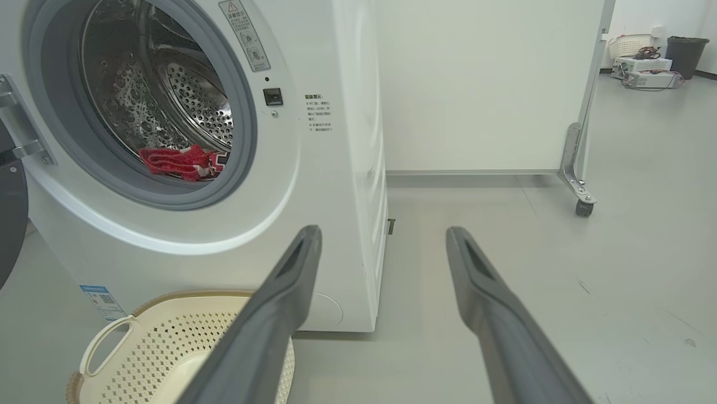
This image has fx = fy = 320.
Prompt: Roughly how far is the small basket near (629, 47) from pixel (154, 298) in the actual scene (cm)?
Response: ~318.0 centimetres

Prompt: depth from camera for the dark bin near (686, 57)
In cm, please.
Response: ~202.1 centimetres

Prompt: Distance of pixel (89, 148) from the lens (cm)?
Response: ~48.7 centimetres

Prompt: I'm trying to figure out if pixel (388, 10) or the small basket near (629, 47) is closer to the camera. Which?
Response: pixel (388, 10)

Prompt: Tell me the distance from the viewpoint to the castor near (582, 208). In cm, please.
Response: ~86.5 centimetres

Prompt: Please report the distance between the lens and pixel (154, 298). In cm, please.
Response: ~53.9 centimetres

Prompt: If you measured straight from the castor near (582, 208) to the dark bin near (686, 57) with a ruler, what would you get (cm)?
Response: ~216.2 centimetres

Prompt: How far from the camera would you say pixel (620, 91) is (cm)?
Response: ~206.3 centimetres

